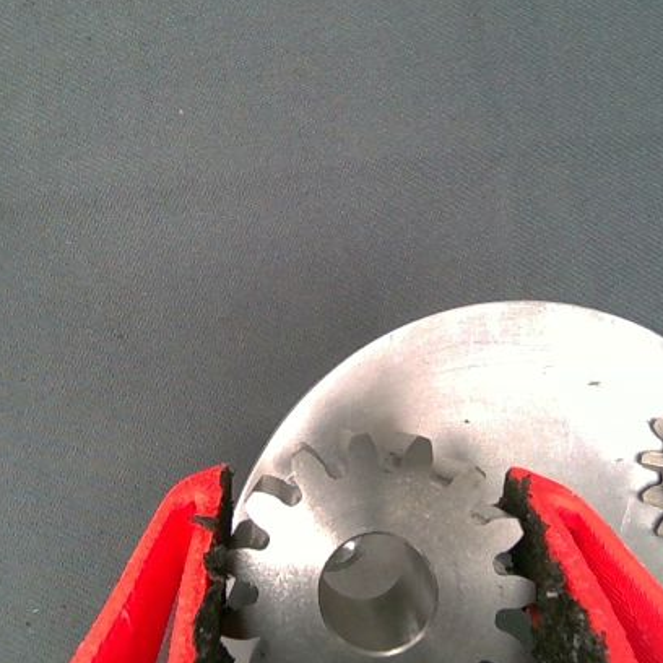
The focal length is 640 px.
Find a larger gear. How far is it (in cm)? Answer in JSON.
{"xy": [381, 636], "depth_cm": 8.1}
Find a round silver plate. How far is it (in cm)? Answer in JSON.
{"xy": [550, 389], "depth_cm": 14.4}
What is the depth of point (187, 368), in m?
0.14
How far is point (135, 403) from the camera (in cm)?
14.2
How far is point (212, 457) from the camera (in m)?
0.14
